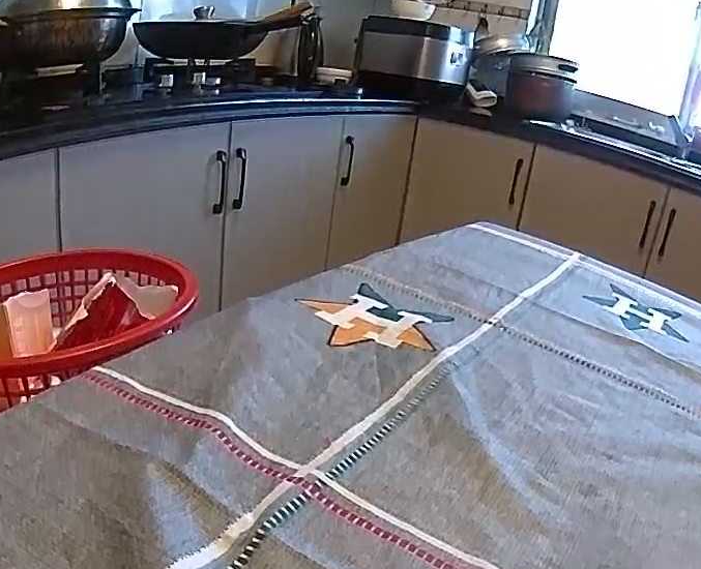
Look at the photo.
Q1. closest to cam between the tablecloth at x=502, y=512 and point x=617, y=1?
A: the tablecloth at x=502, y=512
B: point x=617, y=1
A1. A

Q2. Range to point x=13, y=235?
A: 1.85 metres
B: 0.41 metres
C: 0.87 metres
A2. C

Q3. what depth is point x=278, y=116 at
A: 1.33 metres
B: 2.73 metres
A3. A

